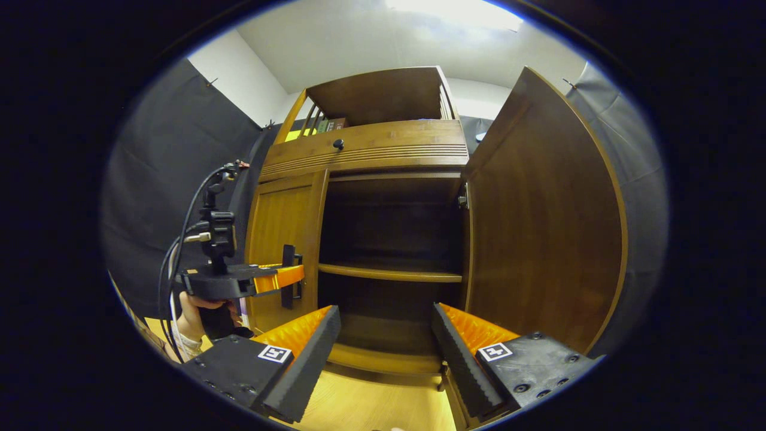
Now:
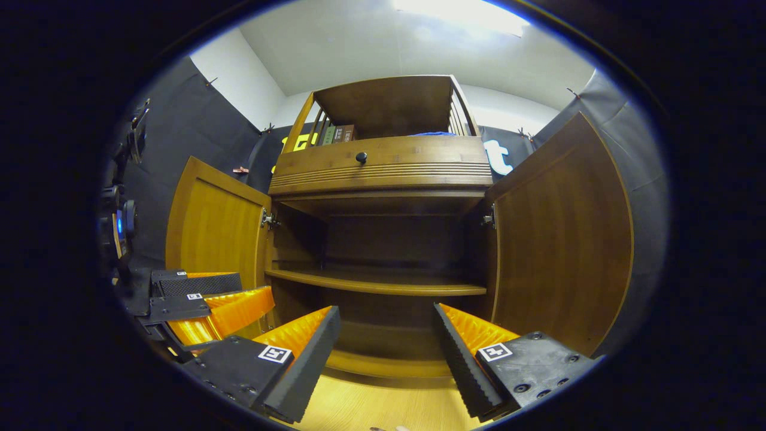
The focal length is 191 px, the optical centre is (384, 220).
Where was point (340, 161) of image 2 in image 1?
[320, 149]
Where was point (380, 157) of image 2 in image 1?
[357, 143]
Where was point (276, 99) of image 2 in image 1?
[278, 97]
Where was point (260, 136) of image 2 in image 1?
[261, 132]
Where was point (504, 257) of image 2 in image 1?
[476, 238]
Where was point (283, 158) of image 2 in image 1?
[273, 149]
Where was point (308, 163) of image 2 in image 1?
[293, 152]
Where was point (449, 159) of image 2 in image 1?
[424, 141]
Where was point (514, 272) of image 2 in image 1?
[485, 254]
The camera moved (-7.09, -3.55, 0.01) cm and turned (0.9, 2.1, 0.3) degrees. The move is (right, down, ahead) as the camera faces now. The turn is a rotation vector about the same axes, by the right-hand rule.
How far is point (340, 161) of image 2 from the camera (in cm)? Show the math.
Same point in image 1: (320, 149)
Lens distortion: too large to triangulate
Depth ~ 43.4 cm
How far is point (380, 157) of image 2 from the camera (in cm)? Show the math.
Same point in image 1: (357, 143)
Lens distortion: too large to triangulate
Depth ~ 41.6 cm
